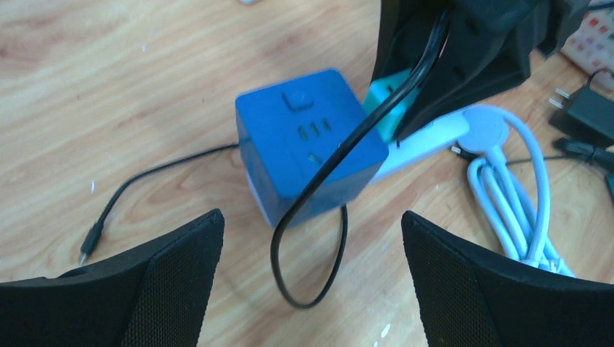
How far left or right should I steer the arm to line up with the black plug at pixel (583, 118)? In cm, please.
right: 23.0
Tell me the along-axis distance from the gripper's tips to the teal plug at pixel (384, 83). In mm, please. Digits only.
80
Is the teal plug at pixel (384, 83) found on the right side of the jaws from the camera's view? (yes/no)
Yes
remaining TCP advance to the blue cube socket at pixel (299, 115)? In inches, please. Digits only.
1.5
